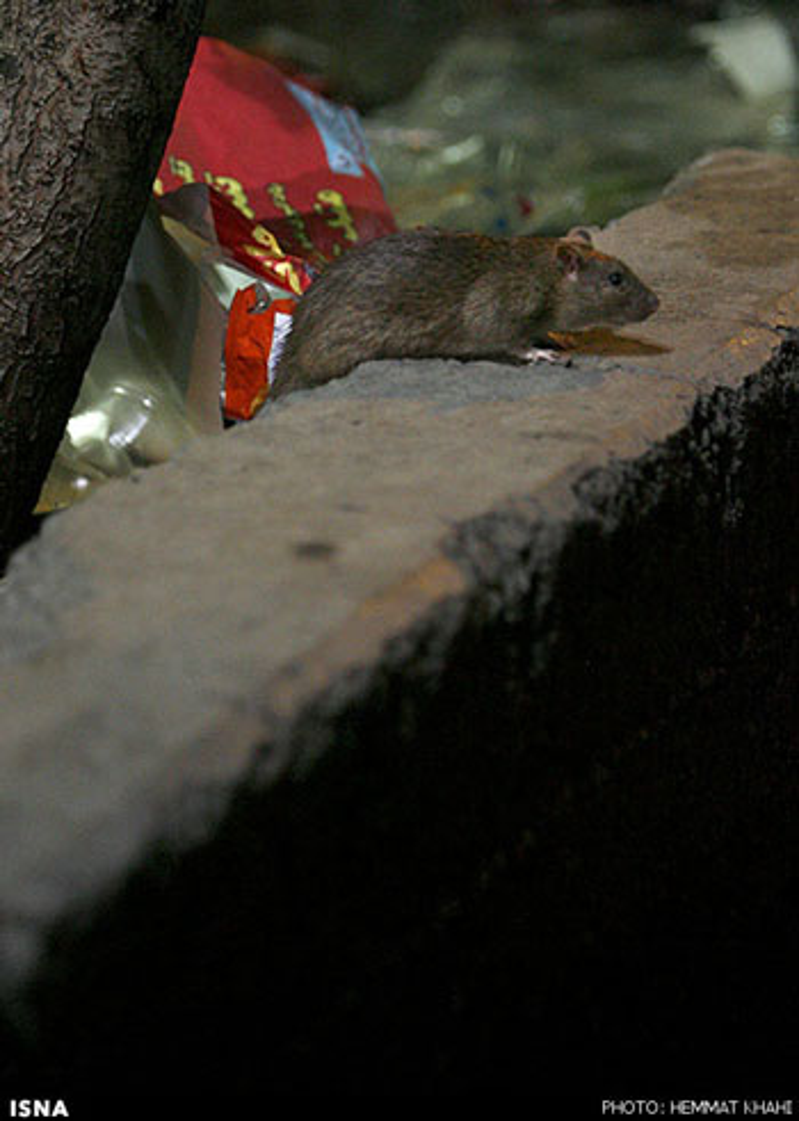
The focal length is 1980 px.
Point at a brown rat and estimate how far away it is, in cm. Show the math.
Pixel: (453, 300)
Edge pixels: (293, 327), (635, 277)
Size in the image = √((635 - 293)² + (327 - 277)²) = 346 px
Real size ≈ 19.0 cm
Depth = focal length · real size / size in the image = 1980 · 19.0 / 346 = 108.7 cm
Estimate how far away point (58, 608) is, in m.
0.76
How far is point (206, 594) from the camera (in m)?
0.75
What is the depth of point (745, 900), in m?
1.01
